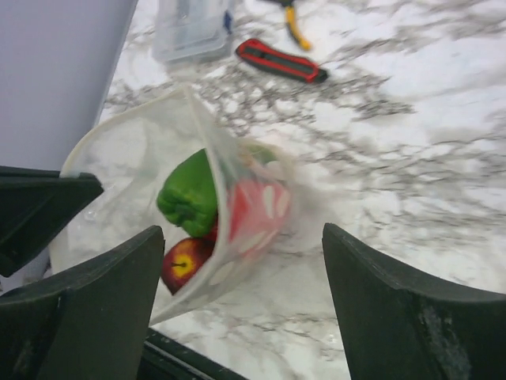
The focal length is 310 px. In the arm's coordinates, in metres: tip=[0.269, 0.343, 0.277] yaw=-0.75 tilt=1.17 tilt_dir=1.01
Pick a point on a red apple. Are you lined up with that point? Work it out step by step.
Red apple: at (183, 264)
Going straight down, the gripper lands at: (338, 257)
Offset right in the picture ≈ -0.134 m
Offset up in the picture ≈ -0.009 m
Picture right, in the arm's axes = (cos(yaw), sin(yaw)) = (cos(-0.75), sin(-0.75)) = (0.732, -0.682)
Picture up, in the arm's axes = (-sin(yaw), cos(yaw)) = (0.682, 0.732)
Move = offset right · picture right + offset up · picture up = -0.134 · (0.732, -0.682) + (-0.009) · (0.682, 0.732) = (-0.104, 0.085) m
Target = tip + move = (0.269, 0.343) + (-0.104, 0.085) = (0.165, 0.428) m
Length of the move = √((-0.104)² + 0.085²) = 0.134 m
Lined up (within 0.02 m)? 0.134 ≥ 0.02, so no
